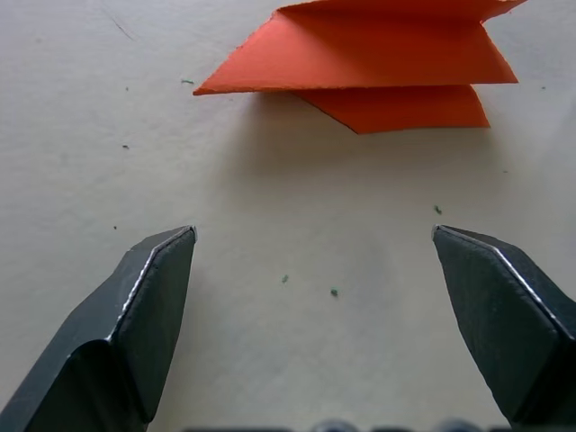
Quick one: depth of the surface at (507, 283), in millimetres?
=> roughly 70 millimetres
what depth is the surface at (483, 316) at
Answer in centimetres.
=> roughly 7.7 centimetres
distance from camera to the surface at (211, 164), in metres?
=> roughly 0.131 metres
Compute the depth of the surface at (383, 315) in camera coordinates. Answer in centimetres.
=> roughly 12.4 centimetres
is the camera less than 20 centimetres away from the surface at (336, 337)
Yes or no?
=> yes
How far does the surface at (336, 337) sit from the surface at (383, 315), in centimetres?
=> roughly 2.0 centimetres
